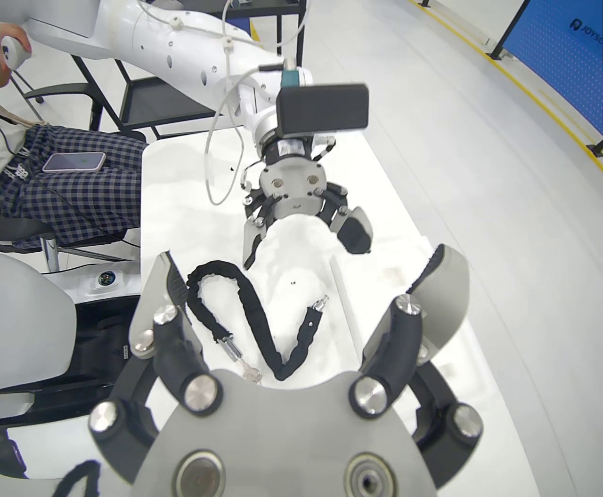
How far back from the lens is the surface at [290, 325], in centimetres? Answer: About 41.7 centimetres
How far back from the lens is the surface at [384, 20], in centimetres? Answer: About 262.9 centimetres
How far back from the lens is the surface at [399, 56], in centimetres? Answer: About 220.7 centimetres
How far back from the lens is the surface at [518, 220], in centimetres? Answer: About 135.2 centimetres
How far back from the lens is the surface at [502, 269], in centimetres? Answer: About 118.9 centimetres
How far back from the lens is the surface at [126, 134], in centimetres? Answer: About 81.8 centimetres
